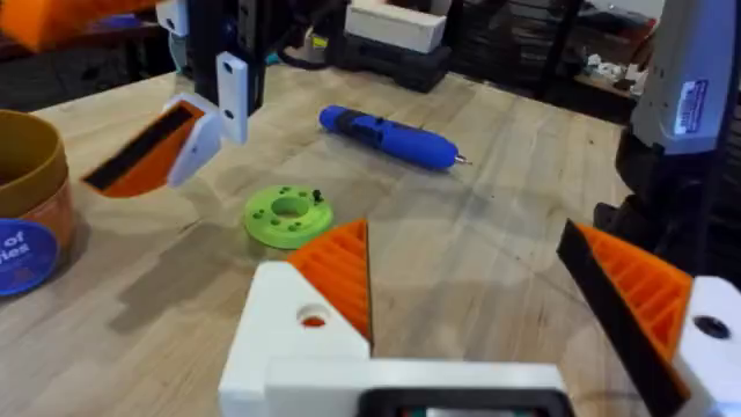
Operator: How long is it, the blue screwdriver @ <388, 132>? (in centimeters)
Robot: approximately 22.3 centimetres
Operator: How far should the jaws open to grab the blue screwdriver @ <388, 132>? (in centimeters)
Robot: approximately 4.4 centimetres
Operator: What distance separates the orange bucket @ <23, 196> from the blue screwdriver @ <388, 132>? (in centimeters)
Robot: approximately 40.4 centimetres
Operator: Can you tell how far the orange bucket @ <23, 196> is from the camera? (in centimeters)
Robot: approximately 28.1 centimetres
